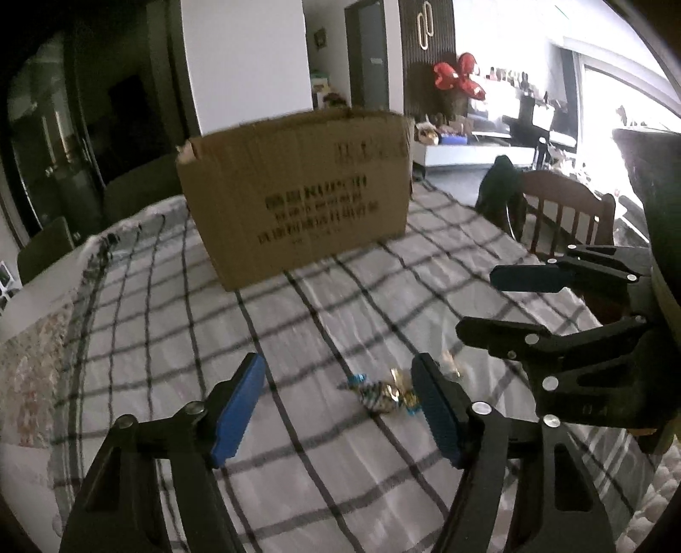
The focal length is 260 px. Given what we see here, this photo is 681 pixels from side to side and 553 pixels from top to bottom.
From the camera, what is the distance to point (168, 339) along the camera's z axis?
8.97 inches

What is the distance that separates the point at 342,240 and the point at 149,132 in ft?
5.04

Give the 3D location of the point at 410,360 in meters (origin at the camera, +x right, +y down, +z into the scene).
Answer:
(0.059, 0.058, 0.200)

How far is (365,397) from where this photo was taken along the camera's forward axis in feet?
0.58

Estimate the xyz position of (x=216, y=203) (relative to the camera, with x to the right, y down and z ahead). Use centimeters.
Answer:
(-10.3, -7.3, 19.9)

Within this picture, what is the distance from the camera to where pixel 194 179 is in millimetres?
176

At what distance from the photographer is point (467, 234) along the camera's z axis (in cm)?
31.9

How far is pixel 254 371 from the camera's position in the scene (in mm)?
101

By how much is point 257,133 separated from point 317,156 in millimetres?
146

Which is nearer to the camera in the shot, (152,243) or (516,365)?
(516,365)

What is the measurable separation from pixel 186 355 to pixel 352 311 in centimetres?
16.5

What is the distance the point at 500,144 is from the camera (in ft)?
7.12

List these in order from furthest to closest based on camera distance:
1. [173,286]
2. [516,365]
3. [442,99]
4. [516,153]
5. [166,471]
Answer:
[516,153]
[442,99]
[173,286]
[516,365]
[166,471]

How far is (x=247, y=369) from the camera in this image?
0.321 feet

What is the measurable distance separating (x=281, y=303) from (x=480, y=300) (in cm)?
20.0

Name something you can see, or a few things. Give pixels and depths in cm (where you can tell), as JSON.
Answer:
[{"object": "brown cardboard box", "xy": [298, 192], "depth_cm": 22.5}, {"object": "wooden chair", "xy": [562, 190]}]

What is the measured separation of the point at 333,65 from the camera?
270.2 centimetres

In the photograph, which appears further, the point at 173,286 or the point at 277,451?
the point at 173,286
